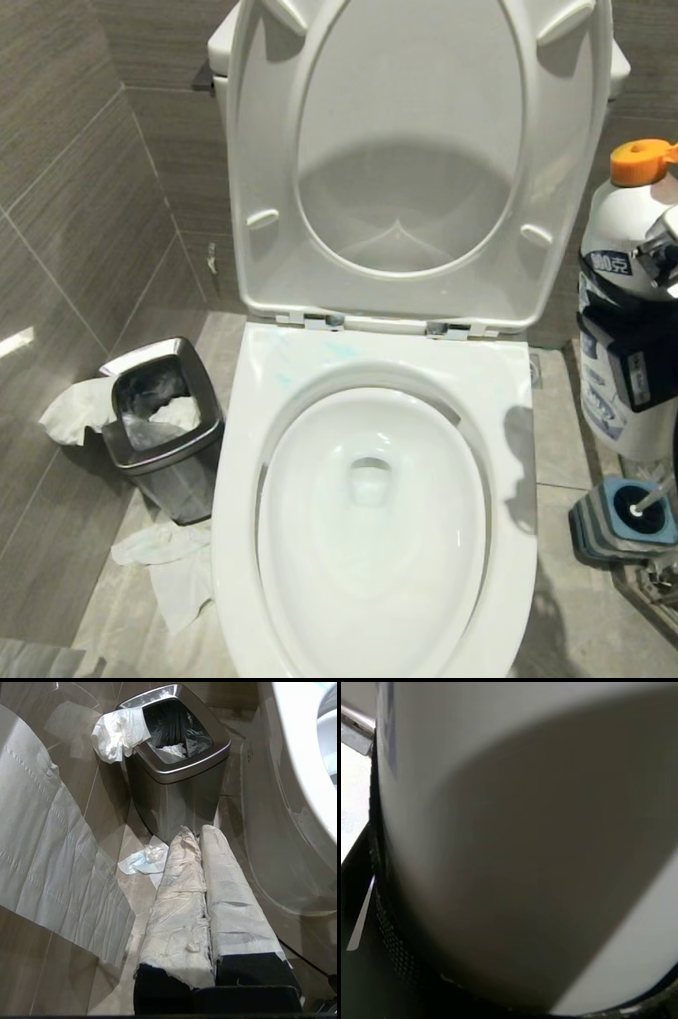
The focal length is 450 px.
distance from the bottle at (559,769) to the surface at (572,701) is roughly 0.007 m
Along the camera's viewing axis, the bottle at (559,769) is 0.050 m out.
When the surface at (346,794) and the surface at (572,701) are compared by distance to the camera, the closer is the surface at (572,701).
The surface at (346,794) and the surface at (474,758) are 0.329 m apart.
The camera sees the surface at (544,771) at a depth of 0.050 m.
The surface at (488,778) is at a depth of 0.052 m.
The estimated depth of the surface at (529,751) from the camera is 0.049 m.
